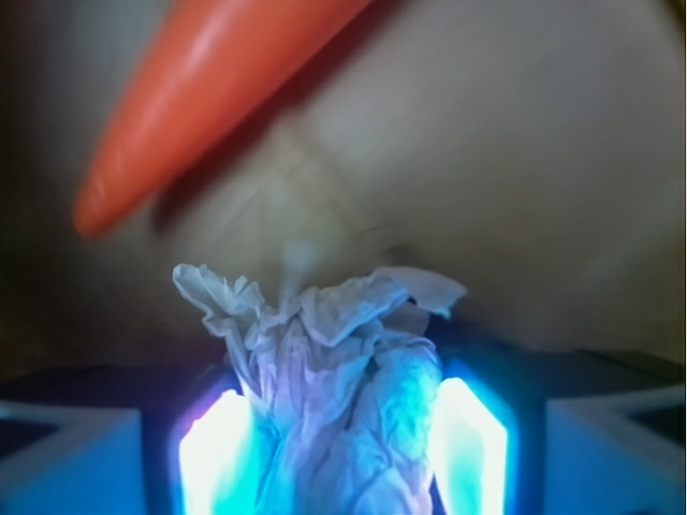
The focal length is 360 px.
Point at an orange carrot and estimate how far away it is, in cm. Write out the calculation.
Location: (222, 54)
Edges: (155, 41), (234, 126)
Span in pixels = sqrt((234 - 155)**2 + (126 - 41)**2) = 116 px
True span ~ 2.1 cm
Distance = focal length * true span / span in pixels = 360 * 2.1 / 116 = 6.5 cm
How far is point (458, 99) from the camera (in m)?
0.088
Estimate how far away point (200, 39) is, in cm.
6.2
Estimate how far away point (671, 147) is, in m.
0.088
